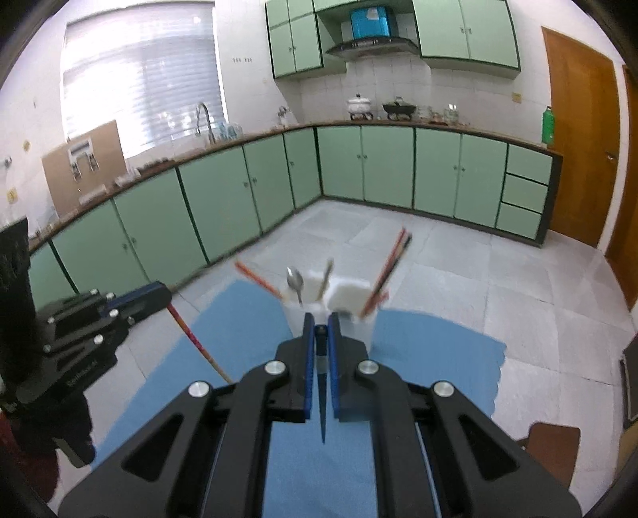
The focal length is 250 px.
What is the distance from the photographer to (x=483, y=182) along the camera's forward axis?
4.788 feet

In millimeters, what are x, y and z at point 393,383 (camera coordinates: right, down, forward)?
(23, 39, 68)

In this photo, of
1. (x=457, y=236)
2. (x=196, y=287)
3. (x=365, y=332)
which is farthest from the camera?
(x=457, y=236)

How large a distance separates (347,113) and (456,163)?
4.543ft

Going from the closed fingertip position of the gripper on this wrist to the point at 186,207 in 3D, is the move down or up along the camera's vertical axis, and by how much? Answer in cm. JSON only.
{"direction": "up", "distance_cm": 36.4}

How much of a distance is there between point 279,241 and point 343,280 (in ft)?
4.957

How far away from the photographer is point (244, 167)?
156.2 cm

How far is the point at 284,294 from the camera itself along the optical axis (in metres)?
0.376

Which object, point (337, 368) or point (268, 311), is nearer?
point (337, 368)

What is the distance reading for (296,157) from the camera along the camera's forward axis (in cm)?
199.4

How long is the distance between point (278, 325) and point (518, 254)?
1.795 meters

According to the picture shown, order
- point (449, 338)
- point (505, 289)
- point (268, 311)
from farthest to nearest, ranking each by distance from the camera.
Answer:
point (505, 289), point (268, 311), point (449, 338)

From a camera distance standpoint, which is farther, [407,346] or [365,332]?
[407,346]

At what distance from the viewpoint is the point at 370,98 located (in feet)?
6.784

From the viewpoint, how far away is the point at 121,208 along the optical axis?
0.974 meters

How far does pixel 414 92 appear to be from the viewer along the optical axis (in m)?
1.787

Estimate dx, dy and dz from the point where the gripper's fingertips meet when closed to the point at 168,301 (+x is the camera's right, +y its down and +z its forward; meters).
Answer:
(-0.114, -0.006, 0.025)

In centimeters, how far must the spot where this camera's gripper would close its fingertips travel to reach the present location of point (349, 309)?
24.3

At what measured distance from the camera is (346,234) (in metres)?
1.822

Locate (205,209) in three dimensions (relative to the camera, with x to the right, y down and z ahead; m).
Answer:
(-0.739, -0.331, 1.435)

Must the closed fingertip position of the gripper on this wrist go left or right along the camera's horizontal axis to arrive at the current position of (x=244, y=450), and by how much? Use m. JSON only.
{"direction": "left", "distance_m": 0.019}

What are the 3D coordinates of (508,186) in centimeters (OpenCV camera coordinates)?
(138.2, -55.0, 134.0)

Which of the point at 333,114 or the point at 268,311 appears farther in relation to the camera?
the point at 333,114

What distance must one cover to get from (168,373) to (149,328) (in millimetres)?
1079

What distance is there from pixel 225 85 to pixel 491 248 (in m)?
2.621

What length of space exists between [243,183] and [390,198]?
4.056ft

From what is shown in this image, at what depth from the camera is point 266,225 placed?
1.891m
